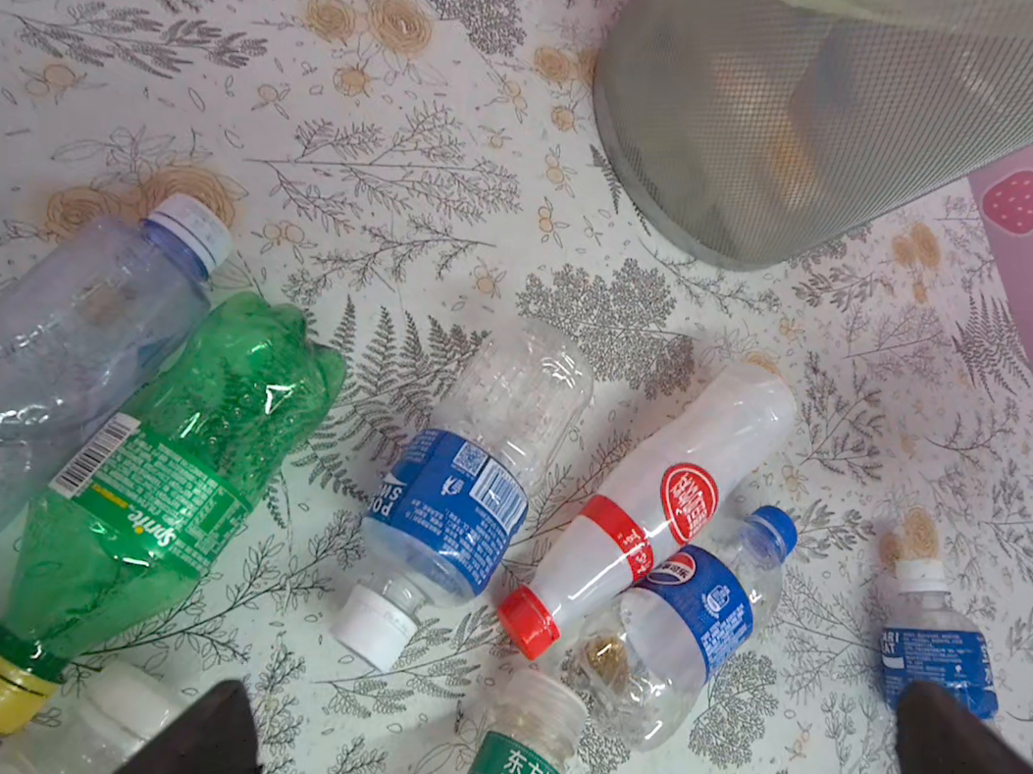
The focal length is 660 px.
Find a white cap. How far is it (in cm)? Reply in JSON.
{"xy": [376, 627], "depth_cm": 26.8}
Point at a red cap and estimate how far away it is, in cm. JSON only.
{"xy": [526, 619], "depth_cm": 31.9}
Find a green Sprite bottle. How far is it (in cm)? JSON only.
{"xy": [133, 521], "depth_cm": 22.7}
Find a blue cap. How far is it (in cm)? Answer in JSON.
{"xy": [768, 517], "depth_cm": 39.8}
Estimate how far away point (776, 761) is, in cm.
39.6
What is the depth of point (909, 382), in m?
0.56
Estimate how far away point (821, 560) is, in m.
0.46
